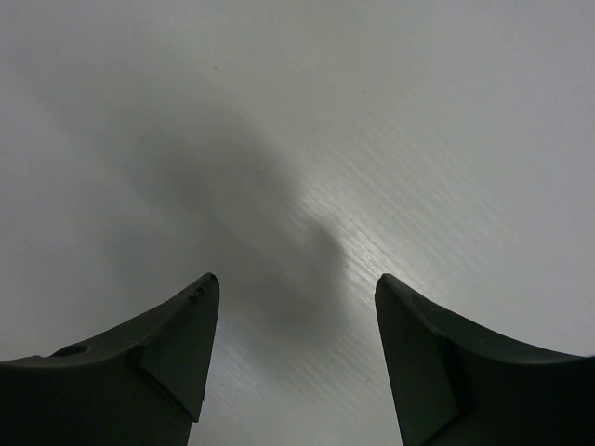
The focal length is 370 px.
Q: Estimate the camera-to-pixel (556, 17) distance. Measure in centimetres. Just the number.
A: 18.7
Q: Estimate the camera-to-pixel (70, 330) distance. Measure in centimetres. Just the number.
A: 17.7
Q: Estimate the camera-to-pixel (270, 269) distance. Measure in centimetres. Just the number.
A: 18.4
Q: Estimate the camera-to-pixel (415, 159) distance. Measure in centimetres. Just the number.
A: 18.6
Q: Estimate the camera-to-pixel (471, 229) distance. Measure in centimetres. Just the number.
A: 19.1
